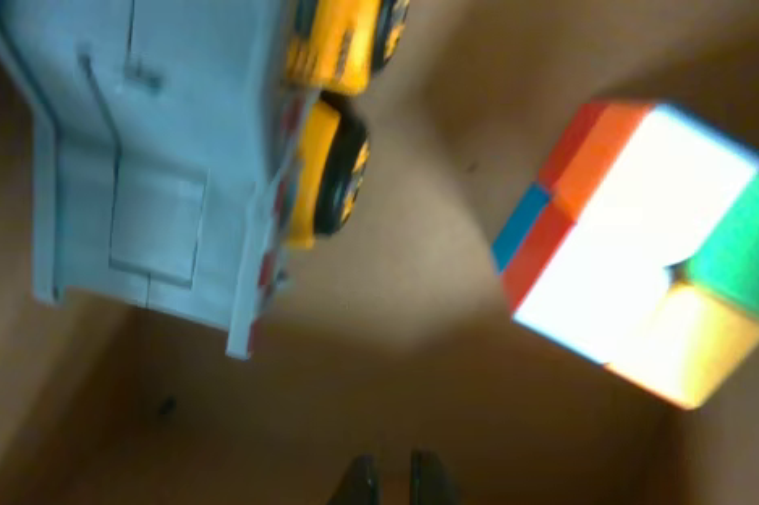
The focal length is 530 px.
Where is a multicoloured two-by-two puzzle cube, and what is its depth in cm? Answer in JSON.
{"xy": [669, 243], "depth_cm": 10.6}
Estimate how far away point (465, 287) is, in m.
0.167
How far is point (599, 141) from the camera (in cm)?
11.4
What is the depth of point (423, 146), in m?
0.153
